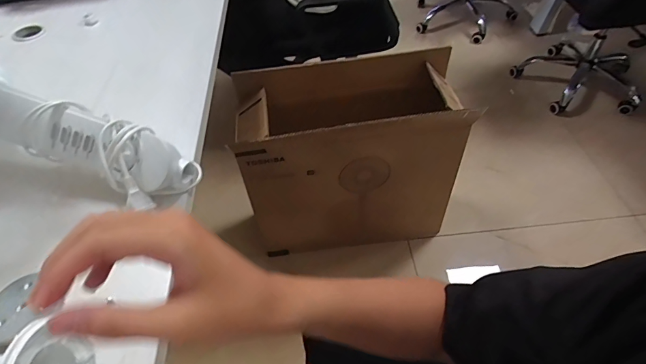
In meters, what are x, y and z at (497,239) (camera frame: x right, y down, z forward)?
(0.581, 0.191, 1.276)

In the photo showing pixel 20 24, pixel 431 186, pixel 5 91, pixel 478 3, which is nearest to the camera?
pixel 5 91

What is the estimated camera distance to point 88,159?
0.511 meters

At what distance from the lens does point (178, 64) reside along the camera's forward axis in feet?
2.523

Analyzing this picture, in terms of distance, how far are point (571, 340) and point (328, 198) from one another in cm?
84.7

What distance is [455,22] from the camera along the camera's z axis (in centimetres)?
179.5

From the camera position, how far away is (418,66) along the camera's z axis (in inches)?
38.85

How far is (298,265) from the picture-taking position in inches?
51.61

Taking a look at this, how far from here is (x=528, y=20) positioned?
1963 mm

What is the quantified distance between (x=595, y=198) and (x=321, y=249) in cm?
103.0

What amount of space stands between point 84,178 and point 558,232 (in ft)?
4.188

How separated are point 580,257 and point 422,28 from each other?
125.0cm

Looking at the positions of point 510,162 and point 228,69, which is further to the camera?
point 228,69

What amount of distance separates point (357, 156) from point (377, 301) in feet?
2.124

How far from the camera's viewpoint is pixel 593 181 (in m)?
1.415

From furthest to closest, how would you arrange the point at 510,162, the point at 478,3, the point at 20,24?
the point at 478,3 → the point at 510,162 → the point at 20,24

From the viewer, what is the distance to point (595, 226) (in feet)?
3.841

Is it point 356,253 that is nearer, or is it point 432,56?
point 432,56

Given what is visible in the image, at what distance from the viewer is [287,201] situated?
1.102 metres

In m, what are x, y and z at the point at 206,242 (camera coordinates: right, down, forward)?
(-0.071, 0.037, 0.235)

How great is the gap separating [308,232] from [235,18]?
912 millimetres

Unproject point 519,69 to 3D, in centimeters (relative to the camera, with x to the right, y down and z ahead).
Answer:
(79.9, -45.8, 156.0)

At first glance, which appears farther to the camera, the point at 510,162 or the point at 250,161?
the point at 510,162
